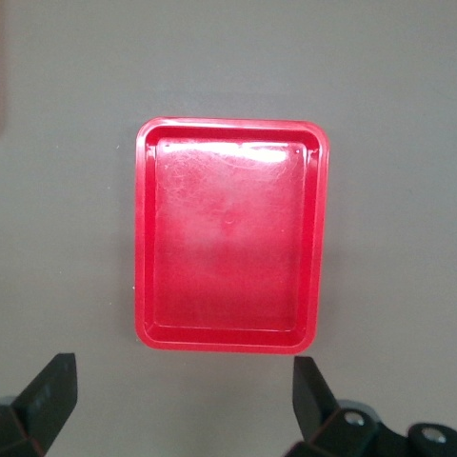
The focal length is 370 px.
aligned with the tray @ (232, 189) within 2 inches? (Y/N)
N
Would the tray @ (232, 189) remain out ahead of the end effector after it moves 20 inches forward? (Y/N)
N
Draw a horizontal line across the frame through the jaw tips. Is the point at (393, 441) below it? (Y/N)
Y
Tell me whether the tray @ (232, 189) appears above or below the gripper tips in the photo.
above
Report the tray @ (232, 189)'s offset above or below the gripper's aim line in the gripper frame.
2.9 inches up
